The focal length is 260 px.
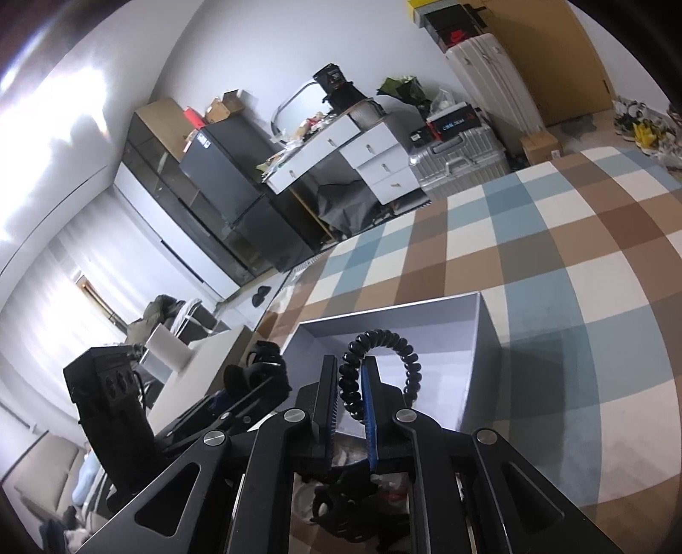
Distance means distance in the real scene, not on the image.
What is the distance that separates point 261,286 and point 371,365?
8.157ft

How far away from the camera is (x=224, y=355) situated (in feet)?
1.338

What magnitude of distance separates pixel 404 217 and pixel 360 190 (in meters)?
1.458

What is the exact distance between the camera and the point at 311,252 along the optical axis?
2091 millimetres

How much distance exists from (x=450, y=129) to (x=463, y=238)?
1014mm

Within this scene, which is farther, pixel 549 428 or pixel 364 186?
pixel 364 186

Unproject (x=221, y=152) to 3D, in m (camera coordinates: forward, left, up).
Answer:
(1.555, 0.935, 1.049)

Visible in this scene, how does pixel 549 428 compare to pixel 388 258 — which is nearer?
pixel 549 428

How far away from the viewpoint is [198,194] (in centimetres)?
204.8

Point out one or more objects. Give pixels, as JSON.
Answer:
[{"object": "black spiral hair tie", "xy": [384, 354]}]

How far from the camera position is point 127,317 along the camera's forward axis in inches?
92.39

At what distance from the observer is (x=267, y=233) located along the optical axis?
2050mm

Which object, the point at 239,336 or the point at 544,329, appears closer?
the point at 544,329

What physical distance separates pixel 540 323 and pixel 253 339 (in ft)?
1.391

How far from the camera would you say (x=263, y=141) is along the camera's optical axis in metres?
1.899

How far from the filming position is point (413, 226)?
0.401m

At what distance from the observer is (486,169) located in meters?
1.007

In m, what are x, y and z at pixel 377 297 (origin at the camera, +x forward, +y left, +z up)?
(0.329, -0.036, -0.002)
